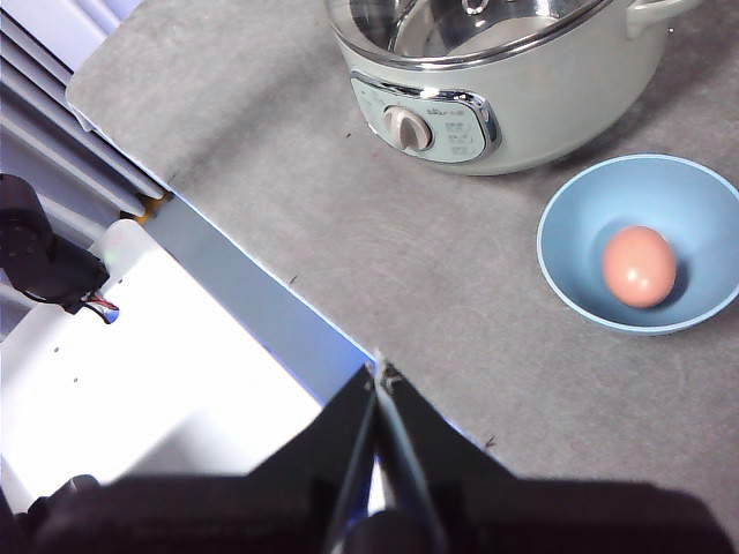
| nearest to cam (the steamer at 520,110|the lid at 463,29) | The steamer. |
| nearest to cam (the egg at 637,266|the point at 95,109) | The egg at 637,266. |
| nearest to cam (the point at 427,342|the point at 207,358) | The point at 427,342. |
| nearest to cam (the point at 233,503|the point at 280,443) | The point at 233,503. |
| the point at 49,268 camera range | 49 cm. |
